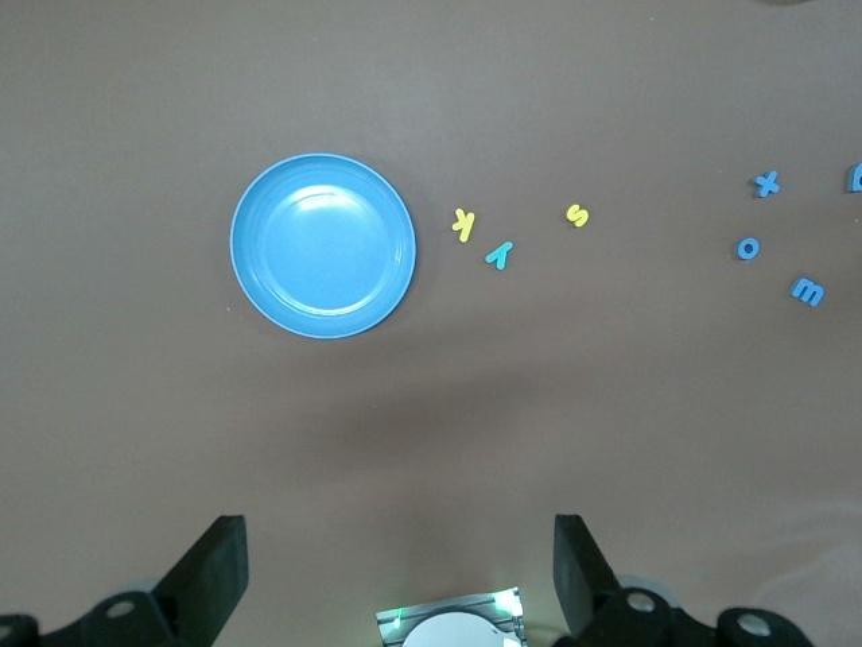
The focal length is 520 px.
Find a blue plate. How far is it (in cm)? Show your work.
Position in the image: (321, 232)
Edges: (230, 245), (415, 245)
Size in the image = 415 - 230 = 185 px
Actual size ≈ 19.9 cm
Depth = focal length * actual size / size in the image = 520 * 19.9 / 185 = 55.9 cm
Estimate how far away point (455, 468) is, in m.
0.655
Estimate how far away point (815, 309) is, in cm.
63.7
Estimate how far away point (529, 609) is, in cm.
70.9
